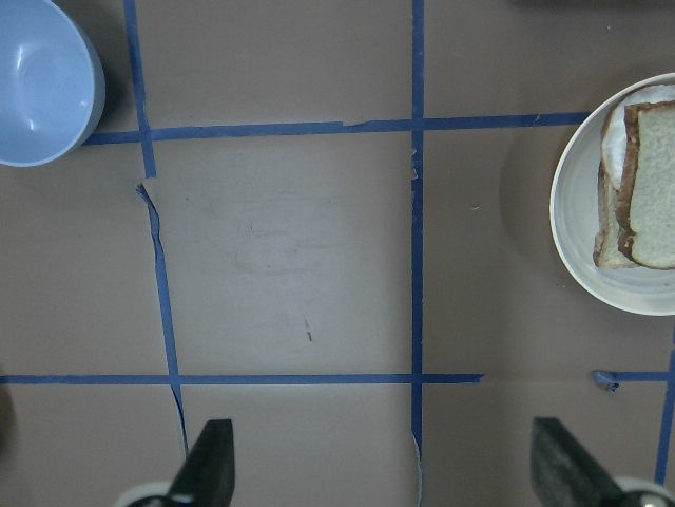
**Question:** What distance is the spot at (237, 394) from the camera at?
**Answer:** around 497mm

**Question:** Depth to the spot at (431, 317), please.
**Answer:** around 465mm

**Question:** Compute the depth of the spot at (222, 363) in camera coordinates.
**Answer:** around 490mm

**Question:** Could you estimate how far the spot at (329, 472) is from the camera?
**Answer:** around 511mm

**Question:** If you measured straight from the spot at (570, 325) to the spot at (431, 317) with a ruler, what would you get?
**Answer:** around 129mm

